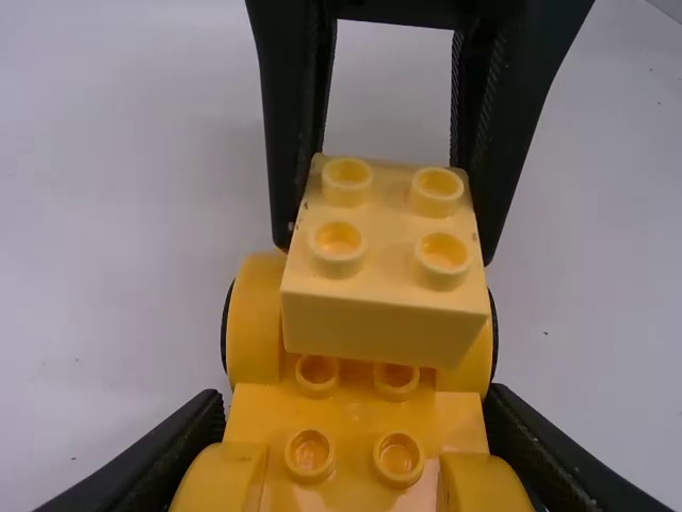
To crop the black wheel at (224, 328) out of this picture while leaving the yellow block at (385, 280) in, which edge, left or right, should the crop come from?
left
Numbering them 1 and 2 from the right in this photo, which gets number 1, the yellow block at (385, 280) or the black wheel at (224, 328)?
the yellow block
